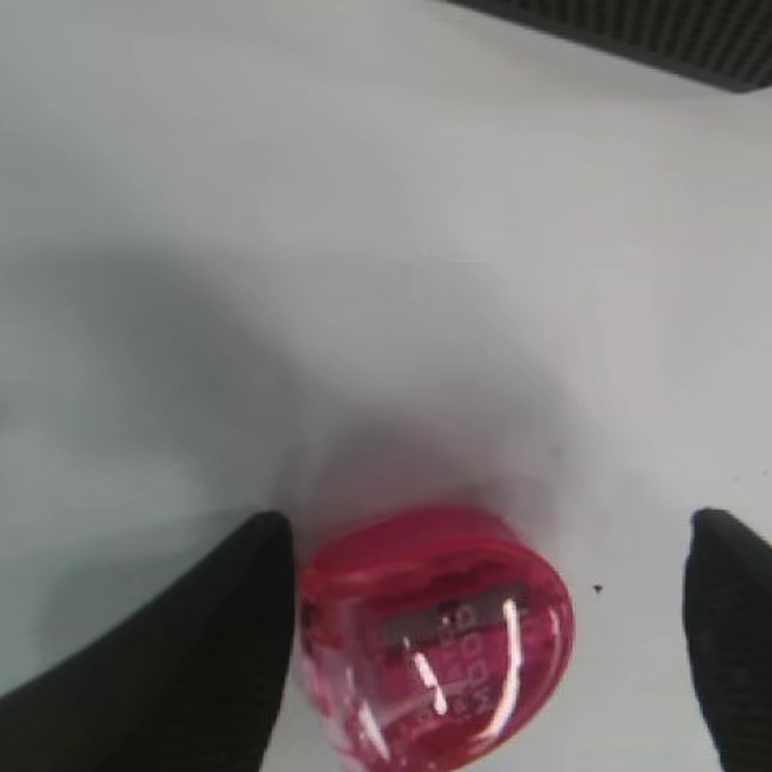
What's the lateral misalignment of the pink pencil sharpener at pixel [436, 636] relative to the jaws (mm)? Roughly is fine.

8 millimetres left.

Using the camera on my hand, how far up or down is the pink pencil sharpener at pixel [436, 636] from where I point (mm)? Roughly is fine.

7 millimetres down.

